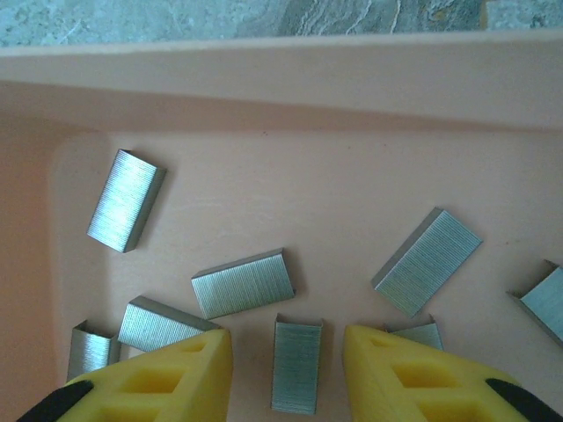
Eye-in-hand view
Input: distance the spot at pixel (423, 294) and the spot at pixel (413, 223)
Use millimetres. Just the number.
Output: 18
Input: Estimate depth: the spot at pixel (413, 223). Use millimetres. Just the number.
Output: 92
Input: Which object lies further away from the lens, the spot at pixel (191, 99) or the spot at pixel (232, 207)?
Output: spot at pixel (232, 207)
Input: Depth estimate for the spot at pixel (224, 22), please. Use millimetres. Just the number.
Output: 91
